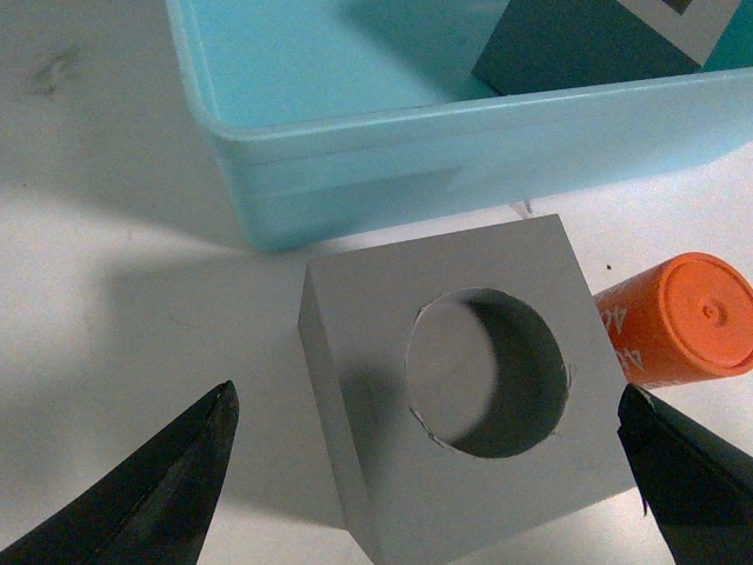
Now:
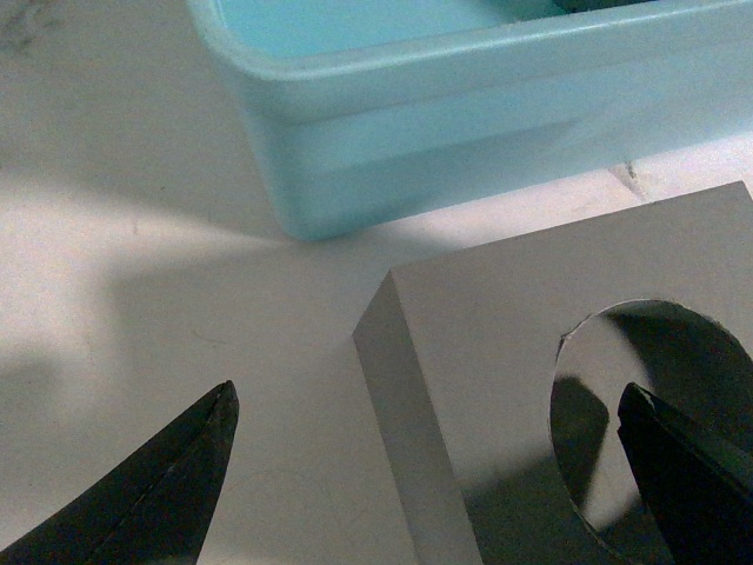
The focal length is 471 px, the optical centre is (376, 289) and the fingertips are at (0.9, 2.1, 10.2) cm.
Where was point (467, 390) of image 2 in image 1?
[352, 336]
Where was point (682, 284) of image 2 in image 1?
[507, 279]
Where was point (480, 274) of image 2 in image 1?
[369, 265]
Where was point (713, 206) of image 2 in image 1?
[534, 229]
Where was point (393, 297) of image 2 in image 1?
[309, 277]
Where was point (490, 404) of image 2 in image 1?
[366, 346]
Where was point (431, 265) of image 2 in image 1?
[337, 258]
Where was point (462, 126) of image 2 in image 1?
[376, 169]
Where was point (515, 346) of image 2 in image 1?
[388, 311]
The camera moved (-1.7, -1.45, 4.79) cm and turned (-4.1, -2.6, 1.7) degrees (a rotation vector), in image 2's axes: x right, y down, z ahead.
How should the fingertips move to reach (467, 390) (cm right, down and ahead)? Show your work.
Match in image 1: (352, 336)
Lens distortion: small
With the camera's turn undone = (352, 336) rotated by (4.1, 2.6, -1.7) degrees = (374, 302)
Shift in x = 374 - 467 = -93 px
Pixels from centre = 374 - 376 = -2 px
Depth = (focal length * move right - pixels from centre * move ahead) / shift = (471 * (-1.7) - (-2) * 4.79) / (-93) = (-800.7 - (-9.58)) / (-93) = -791.12 / (-93) = 8.5 cm
Right of the camera = (x - centre x) * depth / focal length = (467 - 376) * 8.5 / 471 = 1.6 cm
Down from the camera = (y - centre y) * depth / focal length = (390 - 289) * 8.5 / 471 = 1.8 cm
From the fingertips = (right, down, depth) - fingertips = (1.6, 1.8, 8.5) - (0.9, 2.1, 10.2) = (0.7, -0.3, -1.7) cm
Is that point where the fingertips would close? maybe
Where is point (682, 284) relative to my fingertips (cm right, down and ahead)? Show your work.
Match in image 1: (507, 279)
Lens distortion: small
With the camera's turn undone = (507, 279) rotated by (4.1, 2.6, -1.7) degrees = (530, 241)
Shift in x = 530 - 682 = -152 px
Pixels from centre = 530 - 376 = 154 px
Depth = (focal length * move right - pixels from centre * move ahead) / shift = (471 * (-1.7) - 154 * 4.79) / (-152) = (-800.7 - 737.66) / (-152) = -1538.36 / (-152) = 10.1 cm
Right of the camera = (x - centre x) * depth / focal length = (682 - 376) * 10.1 / 471 = 6.6 cm
Down from the camera = (y - centre y) * depth / focal length = (284 - 289) * 10.1 / 471 = -0.1 cm
From the fingertips = (right, down, depth) - fingertips = (6.6, -0.1, 10.1) - (0.9, 2.1, 10.2) = (5.7, -2.2, -0.1) cm
Is that point where the fingertips would close? no
